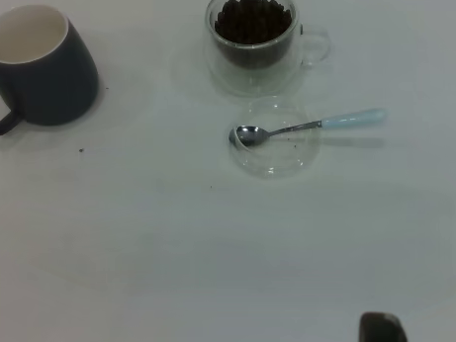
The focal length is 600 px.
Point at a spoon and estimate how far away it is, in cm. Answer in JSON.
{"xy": [252, 135], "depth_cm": 57.6}
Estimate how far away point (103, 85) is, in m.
0.62
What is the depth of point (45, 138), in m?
0.58
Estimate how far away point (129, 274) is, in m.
0.51
